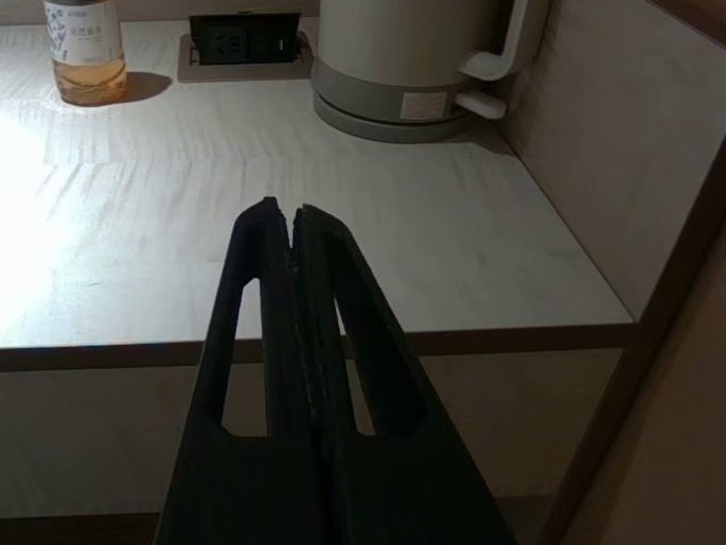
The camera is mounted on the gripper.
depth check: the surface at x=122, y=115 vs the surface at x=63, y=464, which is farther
the surface at x=122, y=115
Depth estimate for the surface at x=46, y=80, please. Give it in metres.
0.622 metres
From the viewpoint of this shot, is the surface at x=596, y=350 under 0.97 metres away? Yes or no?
yes
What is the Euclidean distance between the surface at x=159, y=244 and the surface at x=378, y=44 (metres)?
0.231 metres
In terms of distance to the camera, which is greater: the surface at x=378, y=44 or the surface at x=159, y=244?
the surface at x=378, y=44
